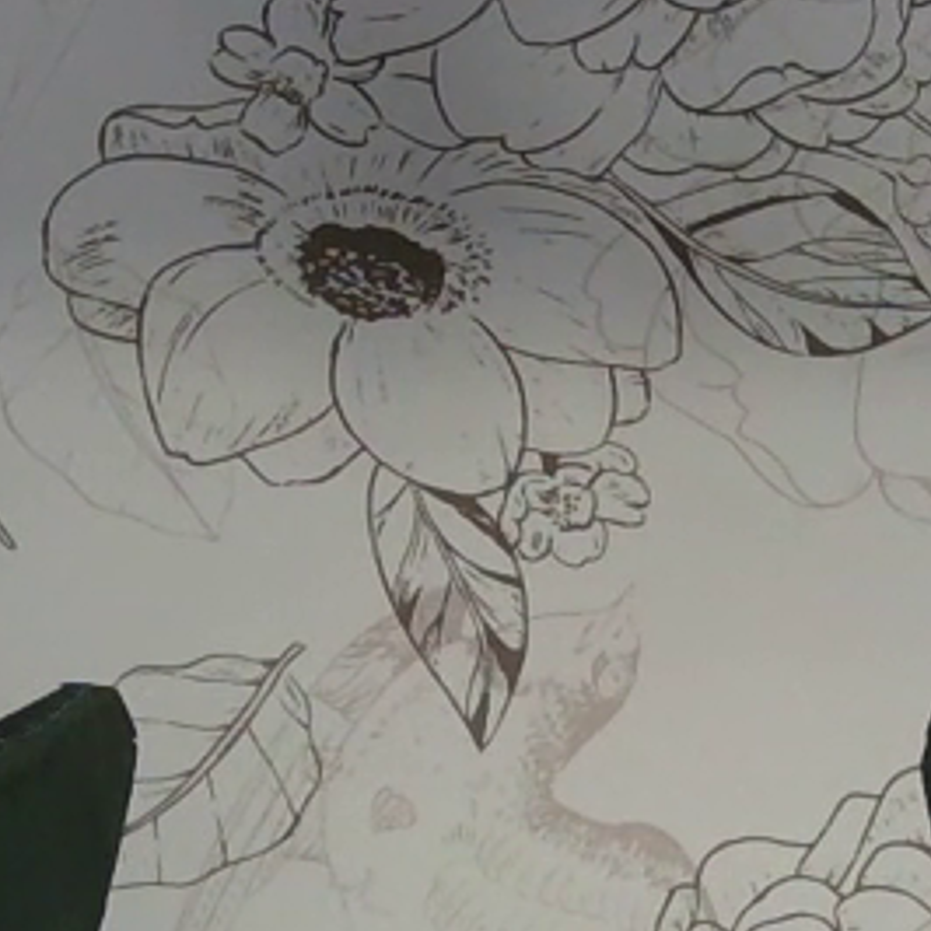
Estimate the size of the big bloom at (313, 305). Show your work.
Physical span ≈ 9.8 cm
Edges: (59, 280), (675, 342)
Span in pixels = √((675 − 59)² + (342 − 280)²) = 619 px
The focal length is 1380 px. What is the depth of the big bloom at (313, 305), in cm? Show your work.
Distance from the camera = focal length × physical span / span in pixels = 1380 × 9.8 / 619 = 21.8 cm
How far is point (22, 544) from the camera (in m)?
0.225
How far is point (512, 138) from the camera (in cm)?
21.4
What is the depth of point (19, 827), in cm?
11.9
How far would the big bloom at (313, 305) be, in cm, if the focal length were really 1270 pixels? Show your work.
Distance from the camera = focal length × physical span / span in pixels = 1270 × 9.8 / 619 = 20.1 cm
